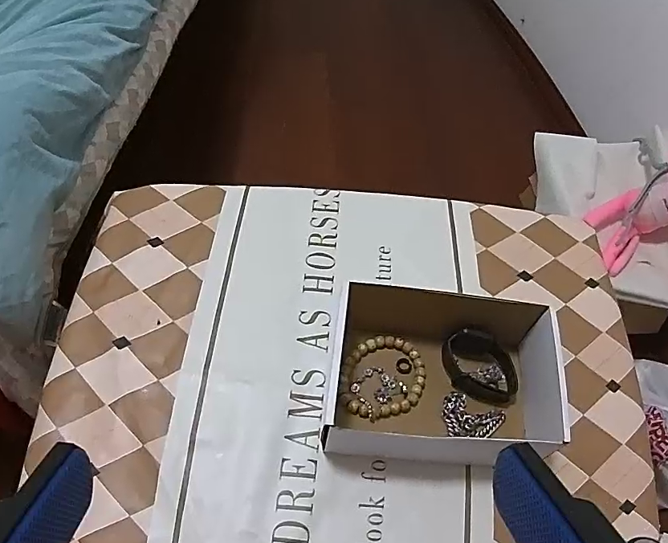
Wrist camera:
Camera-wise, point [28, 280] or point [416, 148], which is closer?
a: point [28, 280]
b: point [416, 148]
a

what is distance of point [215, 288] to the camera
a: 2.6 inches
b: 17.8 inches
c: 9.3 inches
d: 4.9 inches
b

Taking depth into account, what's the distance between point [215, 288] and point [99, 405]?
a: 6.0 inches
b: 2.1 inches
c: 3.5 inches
a

